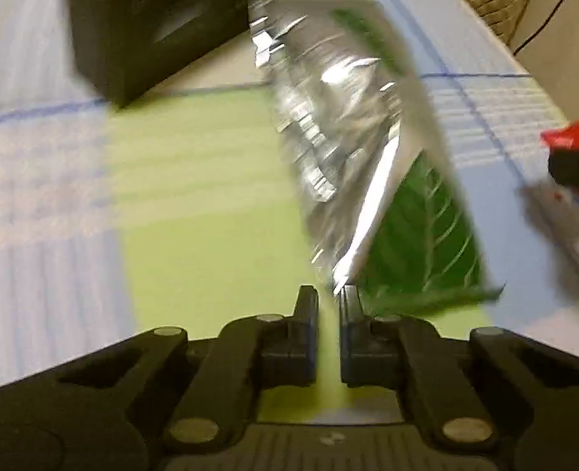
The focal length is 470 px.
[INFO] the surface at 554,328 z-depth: 0.21 metres.
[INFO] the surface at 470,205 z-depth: 0.24 metres.
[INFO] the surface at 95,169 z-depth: 0.20 metres.
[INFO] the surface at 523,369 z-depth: 0.07 metres.
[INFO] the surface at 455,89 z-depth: 0.29 metres.
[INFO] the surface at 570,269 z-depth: 0.23 metres.
